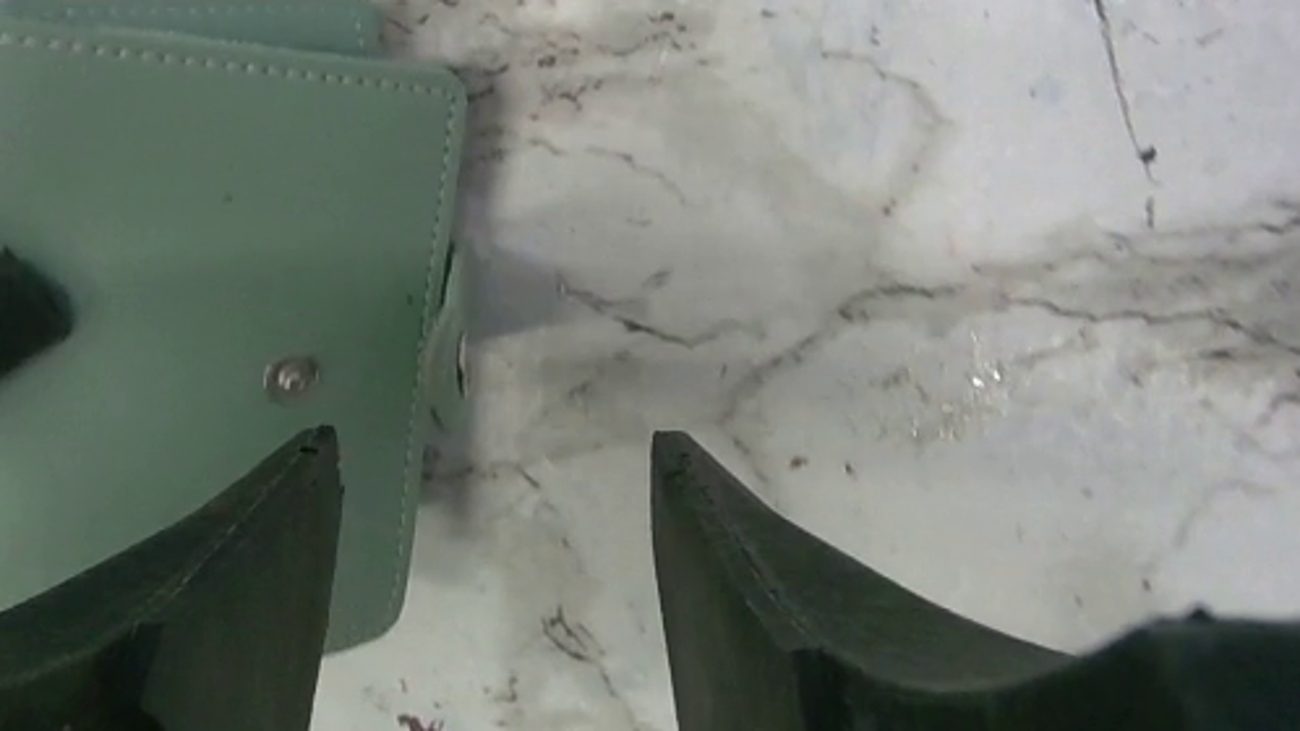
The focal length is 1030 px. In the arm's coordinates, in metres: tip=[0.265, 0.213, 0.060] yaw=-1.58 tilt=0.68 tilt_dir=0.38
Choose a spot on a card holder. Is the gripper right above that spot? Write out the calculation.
Card holder: pixel (220, 171)
Spot straight below the gripper: (577, 367)
Error right in the image ≈ -0.041 m
Error up in the image ≈ 0.041 m
Image right, in the arm's axes = (cos(yaw), sin(yaw)) = (cos(-1.58), sin(-1.58)) = (-0.009, -1.000)
Image up, in the arm's axes = (-sin(yaw), cos(yaw)) = (1.000, -0.009)
Move = error right × image right + error up × image up = -0.041 × (-0.009, -1.000) + 0.041 × (1.000, -0.009) = (0.041, 0.041) m
Target = tip + move = (0.265, 0.213) + (0.041, 0.041) = (0.306, 0.254) m
Length of the move = √(0.041² + 0.041²) = 0.058 m
Lined up (within 0.02 m)? 0.058 ≥ 0.02, so no
